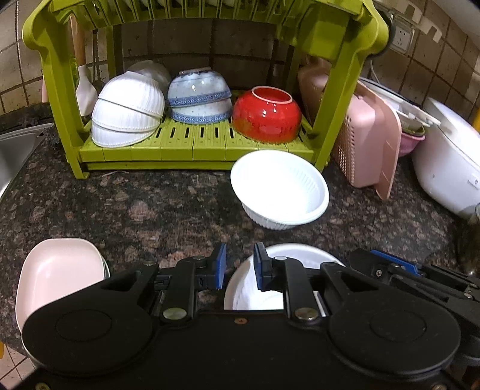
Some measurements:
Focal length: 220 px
> Depth-wise, the pink plate near [57, 270] or the white ribbed bowl near [280, 187]: which comes first?
the pink plate
> I want to know how far the red bowl near [267, 115] is from the camera. A rough figure will do.
319 millimeters
> the red bowl near [267, 115], width
A rough figure will do.
111 millimeters
> What's the camera's distance to the green rack near [192, 147]? A rough figure will do.
316 millimeters
